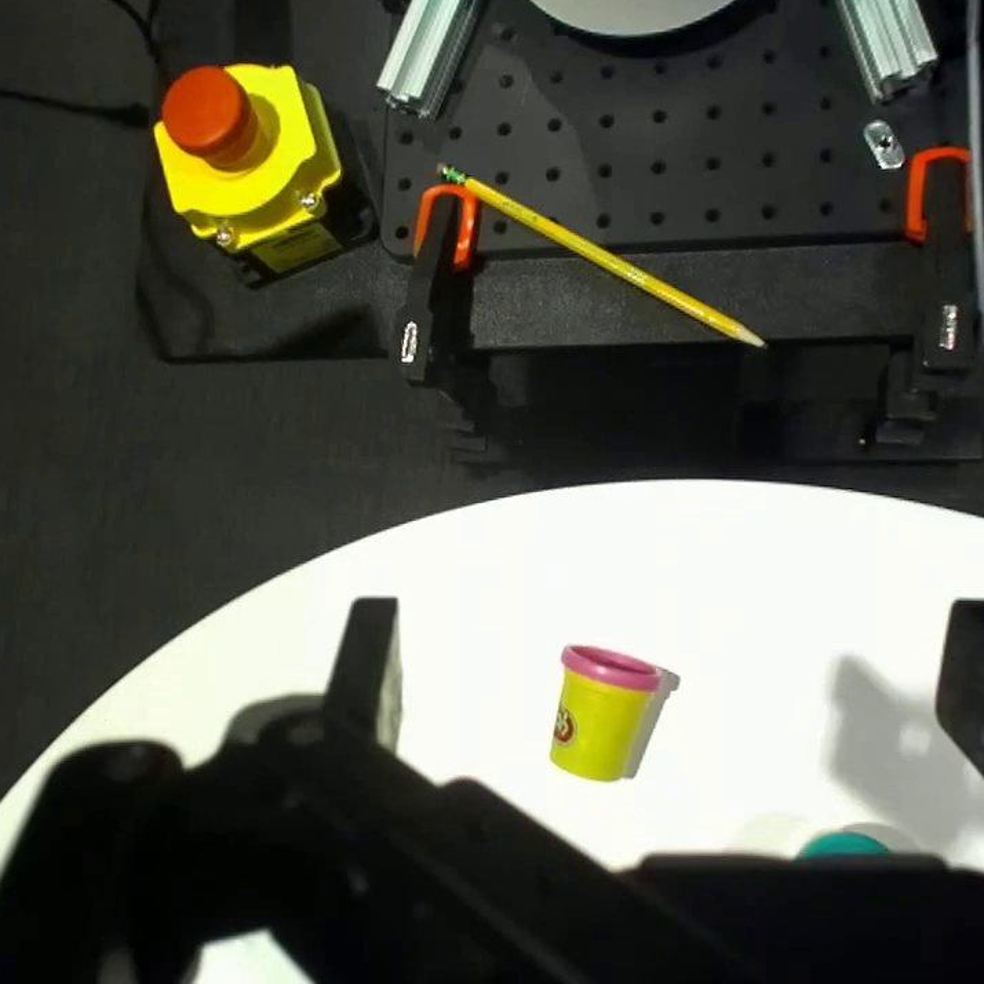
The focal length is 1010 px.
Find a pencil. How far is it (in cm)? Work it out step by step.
Position in the image: (666, 292)
Opposite edges: (438, 169), (764, 346)
Span in pixels = sqrt((764 - 438)^2 + (346 - 169)^2) = 371 px
Actual span: about 18.2 cm
Distance from the camera = focal length * actual span / span in pixels = 1010 * 18.2 / 371 = 49.5 cm
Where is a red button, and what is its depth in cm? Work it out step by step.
Position in the image: (207, 110)
Opposite edges: (173, 84), (248, 148)
Span in pixels = sqrt((248 - 173)^2 + (148 - 84)^2) = 99 px
Actual span: about 4.5 cm
Distance from the camera = focal length * actual span / span in pixels = 1010 * 4.5 / 99 = 45.9 cm
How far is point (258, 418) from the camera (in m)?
1.413
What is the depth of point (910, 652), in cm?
48.3
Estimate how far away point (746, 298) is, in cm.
47.3
